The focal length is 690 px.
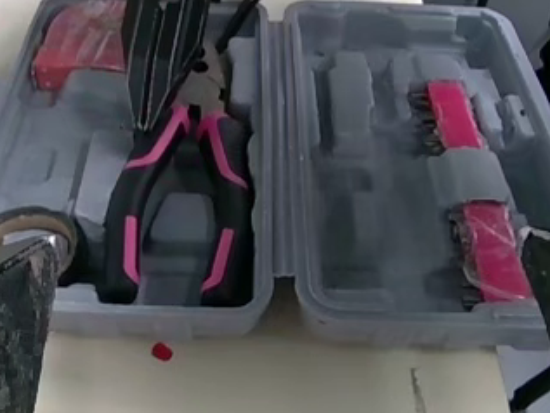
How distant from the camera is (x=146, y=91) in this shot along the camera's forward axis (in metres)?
0.279

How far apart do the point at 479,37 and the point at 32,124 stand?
22.6 cm

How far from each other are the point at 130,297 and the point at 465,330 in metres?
0.111

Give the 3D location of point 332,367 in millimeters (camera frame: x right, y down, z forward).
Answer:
(19, 53, 229)

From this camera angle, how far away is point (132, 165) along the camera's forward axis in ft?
0.872

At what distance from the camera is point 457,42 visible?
358 millimetres

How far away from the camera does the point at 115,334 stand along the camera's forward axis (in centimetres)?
22.8

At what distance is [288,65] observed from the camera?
0.319 metres

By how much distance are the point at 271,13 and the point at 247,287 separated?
0.193 metres

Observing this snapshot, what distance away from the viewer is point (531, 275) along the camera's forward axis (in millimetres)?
104

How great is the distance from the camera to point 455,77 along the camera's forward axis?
324 mm

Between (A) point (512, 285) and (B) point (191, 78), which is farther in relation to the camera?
(B) point (191, 78)

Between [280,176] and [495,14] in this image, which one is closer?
[280,176]

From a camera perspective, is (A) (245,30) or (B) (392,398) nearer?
(B) (392,398)

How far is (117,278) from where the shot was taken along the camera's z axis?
23.2 centimetres

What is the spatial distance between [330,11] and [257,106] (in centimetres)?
8.6

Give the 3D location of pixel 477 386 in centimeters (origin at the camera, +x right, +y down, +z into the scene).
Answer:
(6.7, 5.9, 23.3)

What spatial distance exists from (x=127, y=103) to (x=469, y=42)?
179mm

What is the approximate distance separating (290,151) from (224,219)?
45 millimetres

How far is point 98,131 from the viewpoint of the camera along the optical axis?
28.3 cm

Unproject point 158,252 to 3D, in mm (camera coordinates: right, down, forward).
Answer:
(-42, 17, 246)
